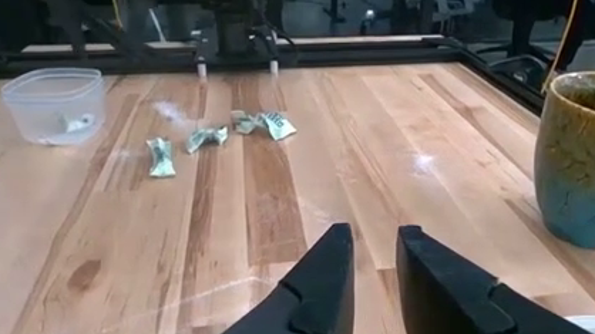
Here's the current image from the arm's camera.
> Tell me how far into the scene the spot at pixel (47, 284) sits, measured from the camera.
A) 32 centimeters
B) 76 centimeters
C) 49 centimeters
A
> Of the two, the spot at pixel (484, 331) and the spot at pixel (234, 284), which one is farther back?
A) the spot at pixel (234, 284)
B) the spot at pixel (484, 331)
A
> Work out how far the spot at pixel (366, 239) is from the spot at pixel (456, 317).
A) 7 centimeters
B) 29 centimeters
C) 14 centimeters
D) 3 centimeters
B
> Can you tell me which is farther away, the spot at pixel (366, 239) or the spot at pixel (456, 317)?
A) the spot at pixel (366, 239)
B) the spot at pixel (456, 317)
A
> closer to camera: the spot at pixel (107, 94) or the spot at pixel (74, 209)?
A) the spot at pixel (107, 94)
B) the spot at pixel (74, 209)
B
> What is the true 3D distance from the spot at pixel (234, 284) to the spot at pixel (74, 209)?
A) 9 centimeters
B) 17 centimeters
B
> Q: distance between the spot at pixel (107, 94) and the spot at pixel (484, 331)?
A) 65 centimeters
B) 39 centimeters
A
